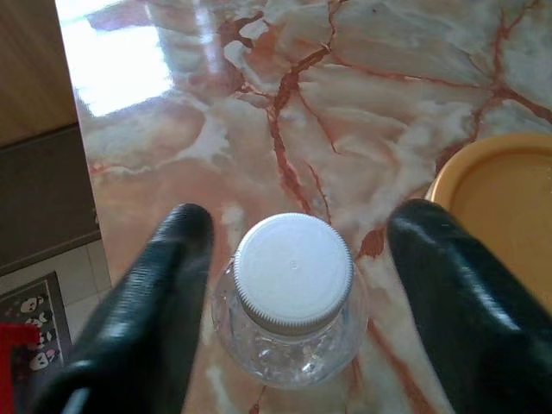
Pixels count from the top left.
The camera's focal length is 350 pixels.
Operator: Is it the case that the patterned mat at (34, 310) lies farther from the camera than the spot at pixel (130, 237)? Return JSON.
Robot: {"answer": true}
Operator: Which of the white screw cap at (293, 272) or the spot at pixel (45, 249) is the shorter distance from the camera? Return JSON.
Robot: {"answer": "white screw cap at (293, 272)"}
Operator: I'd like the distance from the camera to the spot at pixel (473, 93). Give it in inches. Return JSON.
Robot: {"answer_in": 11.3}
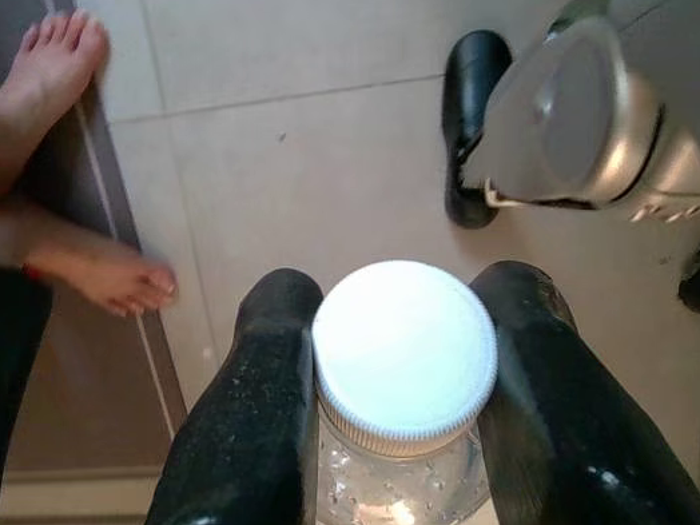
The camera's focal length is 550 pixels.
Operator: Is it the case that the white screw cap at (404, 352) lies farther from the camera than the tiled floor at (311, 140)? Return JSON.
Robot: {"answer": false}
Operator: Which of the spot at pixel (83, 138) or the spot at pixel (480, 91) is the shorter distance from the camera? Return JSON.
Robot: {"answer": "spot at pixel (480, 91)"}
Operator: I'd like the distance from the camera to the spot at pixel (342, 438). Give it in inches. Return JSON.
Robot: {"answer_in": 3.1}
